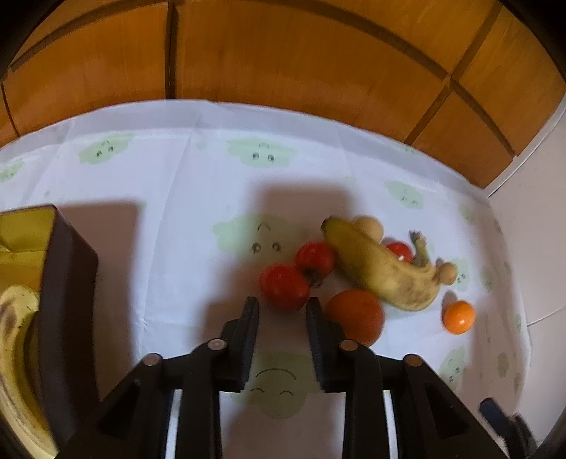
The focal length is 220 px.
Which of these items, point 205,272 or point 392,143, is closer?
point 205,272

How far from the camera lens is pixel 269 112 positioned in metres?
0.23

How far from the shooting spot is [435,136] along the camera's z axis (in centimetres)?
28.6

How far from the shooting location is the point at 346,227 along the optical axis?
0.15 metres

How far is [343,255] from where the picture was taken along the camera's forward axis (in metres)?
0.14

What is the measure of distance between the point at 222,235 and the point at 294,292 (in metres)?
0.07

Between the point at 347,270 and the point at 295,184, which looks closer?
the point at 347,270

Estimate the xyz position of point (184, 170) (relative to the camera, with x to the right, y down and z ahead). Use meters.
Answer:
(-0.082, -0.064, 0.163)

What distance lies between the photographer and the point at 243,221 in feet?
0.52

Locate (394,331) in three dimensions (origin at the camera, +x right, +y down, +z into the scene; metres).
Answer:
(0.092, 0.069, 0.149)

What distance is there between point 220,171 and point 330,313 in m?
0.14

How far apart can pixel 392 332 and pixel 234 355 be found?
5.20 inches

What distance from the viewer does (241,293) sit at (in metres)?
0.13

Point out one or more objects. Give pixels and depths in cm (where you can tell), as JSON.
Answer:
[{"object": "spotted banana", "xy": [382, 268], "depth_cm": 13.8}, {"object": "small orange", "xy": [458, 317], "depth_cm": 14.6}, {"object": "dark box", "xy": [67, 282]}]

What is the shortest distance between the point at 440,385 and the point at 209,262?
14.0 centimetres

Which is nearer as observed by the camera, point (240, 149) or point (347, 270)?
point (347, 270)

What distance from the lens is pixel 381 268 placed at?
0.453 ft

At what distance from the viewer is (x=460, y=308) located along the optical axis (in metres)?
0.15
